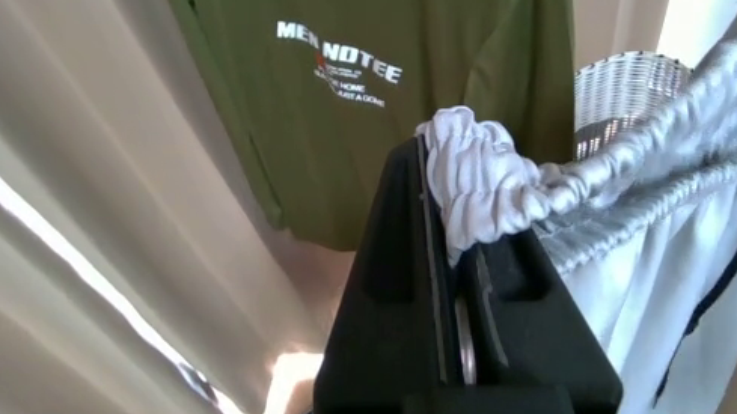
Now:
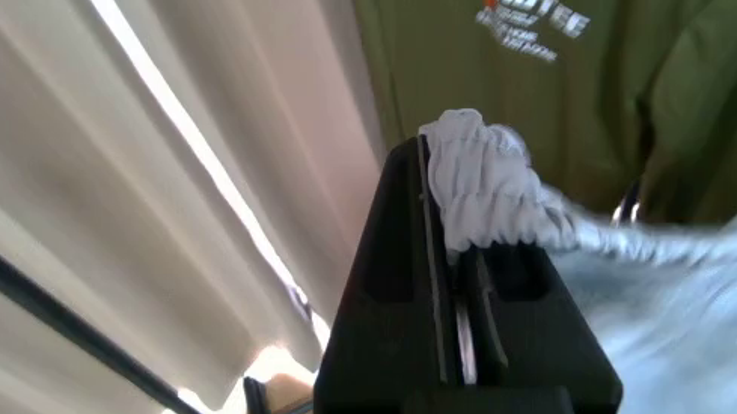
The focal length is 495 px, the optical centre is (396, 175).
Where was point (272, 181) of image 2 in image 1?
[140, 258]
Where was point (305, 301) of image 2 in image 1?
[202, 378]
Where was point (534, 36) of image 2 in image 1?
[362, 88]
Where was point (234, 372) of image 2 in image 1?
out of view
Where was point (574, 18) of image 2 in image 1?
[390, 70]
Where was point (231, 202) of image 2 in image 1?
[96, 287]
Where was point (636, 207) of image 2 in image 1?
hidden
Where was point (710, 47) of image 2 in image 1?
[494, 81]
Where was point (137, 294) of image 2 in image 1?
out of view
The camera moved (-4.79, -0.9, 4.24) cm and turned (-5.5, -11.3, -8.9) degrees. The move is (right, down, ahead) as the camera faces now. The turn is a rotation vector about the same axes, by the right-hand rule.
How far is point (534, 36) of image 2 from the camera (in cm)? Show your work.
Match in image 1: (362, 88)
Lens distortion: small
Corrected for the turn = (362, 88) rotated by (5.5, 11.3, 8.9) degrees = (478, 40)
Parallax in x = 478 - 534 = -56 px
Pixels from centre = 478 - 396 = 82 px
Depth = (focal length * move right - pixels from centre * move ahead) / parallax = (495 * (-4.79) - 82 * 4.24) / (-56) = (-2371.05 - 347.68) / (-56) = -2718.73 / (-56) = 48.5 cm
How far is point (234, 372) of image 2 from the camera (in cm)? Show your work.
Match in image 1: out of view, so can't triangulate
Depth by eye: about 101.4 cm
